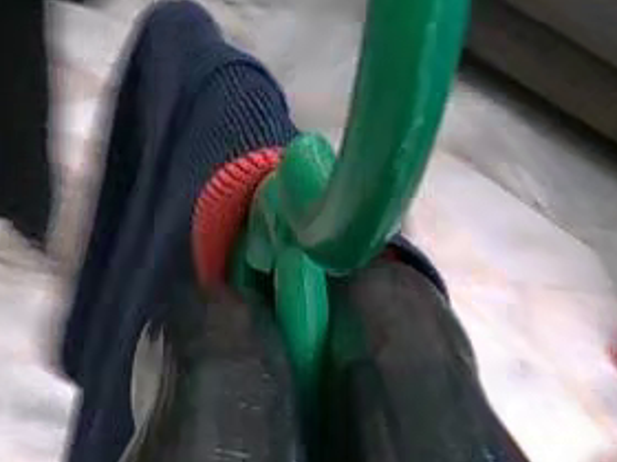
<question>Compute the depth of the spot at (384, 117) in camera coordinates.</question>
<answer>The depth is 6.4 centimeters.</answer>
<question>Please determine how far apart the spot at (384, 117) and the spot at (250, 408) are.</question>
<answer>Around 2.3 centimeters.</answer>
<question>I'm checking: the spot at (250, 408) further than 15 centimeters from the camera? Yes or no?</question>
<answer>No</answer>
